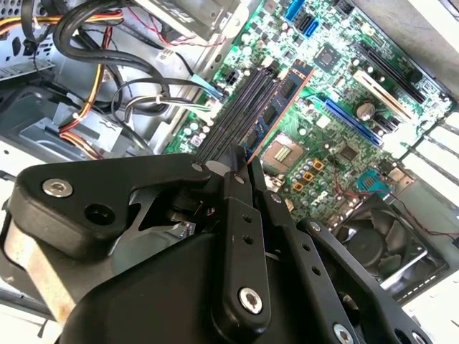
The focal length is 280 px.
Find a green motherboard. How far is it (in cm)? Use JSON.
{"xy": [367, 104], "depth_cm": 31.3}
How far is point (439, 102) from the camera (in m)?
0.319
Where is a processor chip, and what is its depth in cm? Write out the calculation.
Position in the image: (284, 152)
Endpoints: (273, 167), (292, 141)
Size in the image = sqrt((292 - 273)^2 + (167 - 141)^2) = 32 px
Physical size: about 4.0 cm
Depth = focal length * physical size / size in the image = 280 * 4.0 / 32 = 35.0 cm
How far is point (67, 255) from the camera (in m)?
0.066
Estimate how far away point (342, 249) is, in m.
0.108
